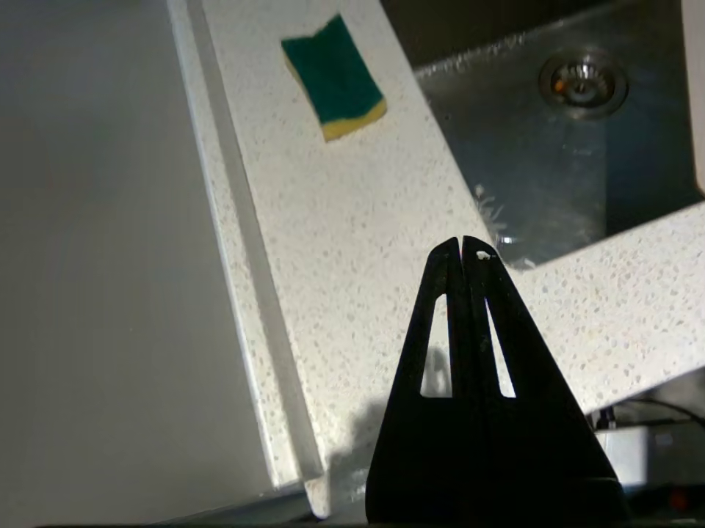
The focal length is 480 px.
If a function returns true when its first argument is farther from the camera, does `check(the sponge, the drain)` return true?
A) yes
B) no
B) no
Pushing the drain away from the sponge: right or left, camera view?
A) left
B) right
B) right
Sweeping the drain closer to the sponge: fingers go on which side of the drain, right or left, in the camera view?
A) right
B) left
A) right
